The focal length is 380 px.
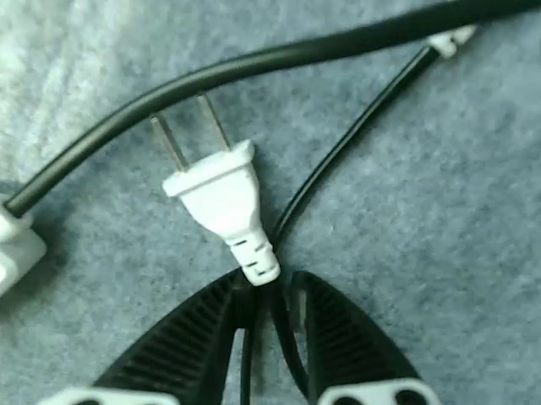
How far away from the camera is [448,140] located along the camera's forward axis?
0.12m

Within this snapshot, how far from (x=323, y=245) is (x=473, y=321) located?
0.06 metres

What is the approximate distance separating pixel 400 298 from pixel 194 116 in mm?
94

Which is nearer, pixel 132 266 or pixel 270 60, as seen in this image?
pixel 270 60

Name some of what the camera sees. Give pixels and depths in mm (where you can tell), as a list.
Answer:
- white two-prong plug [218, 192]: 114 mm
- white block [13, 245]: 114 mm
- thick black cable [296, 55]

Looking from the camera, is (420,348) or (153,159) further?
(420,348)

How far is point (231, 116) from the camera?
114mm

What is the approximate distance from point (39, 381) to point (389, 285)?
0.14 metres

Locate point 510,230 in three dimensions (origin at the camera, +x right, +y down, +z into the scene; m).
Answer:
(0.075, 0.009, 0.125)

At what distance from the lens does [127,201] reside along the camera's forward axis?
4.85 inches

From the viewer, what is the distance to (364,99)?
0.11m

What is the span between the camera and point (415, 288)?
0.441 ft

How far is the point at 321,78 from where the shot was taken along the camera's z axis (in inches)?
4.30

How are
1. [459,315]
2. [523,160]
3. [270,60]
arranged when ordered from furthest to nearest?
[459,315], [523,160], [270,60]

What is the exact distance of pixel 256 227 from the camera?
4.65 inches

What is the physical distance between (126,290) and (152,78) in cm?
7.4

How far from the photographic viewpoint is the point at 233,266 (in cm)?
13.2

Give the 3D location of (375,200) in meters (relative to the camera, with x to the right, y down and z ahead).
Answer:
(0.031, -0.001, 0.123)
